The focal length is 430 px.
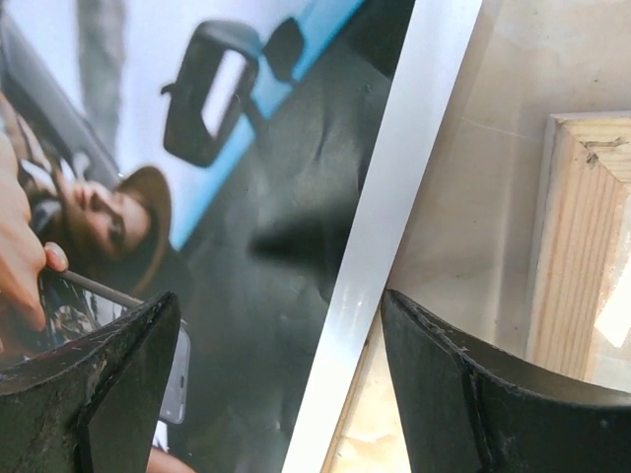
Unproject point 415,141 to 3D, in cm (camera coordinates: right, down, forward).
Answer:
(3.1, -3.0, 13.5)

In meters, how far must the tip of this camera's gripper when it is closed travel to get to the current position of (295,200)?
0.036

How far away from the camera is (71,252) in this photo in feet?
0.695

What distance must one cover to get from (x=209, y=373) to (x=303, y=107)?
0.429 ft

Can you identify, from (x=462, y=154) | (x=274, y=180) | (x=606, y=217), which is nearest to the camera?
(x=606, y=217)

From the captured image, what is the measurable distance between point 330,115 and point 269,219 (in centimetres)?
4.5

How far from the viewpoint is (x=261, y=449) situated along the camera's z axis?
20.2 centimetres

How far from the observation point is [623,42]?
0.360 feet

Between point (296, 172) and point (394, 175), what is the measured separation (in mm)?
35

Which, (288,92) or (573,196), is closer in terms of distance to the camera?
(573,196)

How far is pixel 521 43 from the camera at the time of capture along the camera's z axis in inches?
4.63

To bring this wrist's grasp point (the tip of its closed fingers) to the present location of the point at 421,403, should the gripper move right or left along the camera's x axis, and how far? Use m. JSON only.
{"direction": "right", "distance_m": 0.039}

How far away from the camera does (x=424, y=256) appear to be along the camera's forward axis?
0.474 ft

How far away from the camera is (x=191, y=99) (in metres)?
0.160

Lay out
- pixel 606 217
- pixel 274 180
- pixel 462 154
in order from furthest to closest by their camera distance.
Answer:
pixel 274 180 > pixel 462 154 > pixel 606 217

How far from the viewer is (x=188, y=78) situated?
0.518 ft

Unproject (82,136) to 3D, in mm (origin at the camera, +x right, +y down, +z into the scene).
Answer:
(-106, -45, 187)

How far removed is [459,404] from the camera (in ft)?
0.278

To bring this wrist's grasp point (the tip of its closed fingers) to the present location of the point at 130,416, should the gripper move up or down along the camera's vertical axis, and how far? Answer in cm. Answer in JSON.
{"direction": "down", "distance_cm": 2.2}

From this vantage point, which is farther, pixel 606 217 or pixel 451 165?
pixel 451 165

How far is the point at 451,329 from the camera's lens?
0.108m

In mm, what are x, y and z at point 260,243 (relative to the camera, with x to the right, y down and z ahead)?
(-22, 3, 167)

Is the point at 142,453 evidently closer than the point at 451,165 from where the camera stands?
Yes

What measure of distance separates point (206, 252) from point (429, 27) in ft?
0.384

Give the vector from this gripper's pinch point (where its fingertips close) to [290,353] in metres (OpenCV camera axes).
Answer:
(0.002, 0.027, 0.029)

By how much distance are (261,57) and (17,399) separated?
0.407 ft

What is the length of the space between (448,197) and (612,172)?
0.144 ft
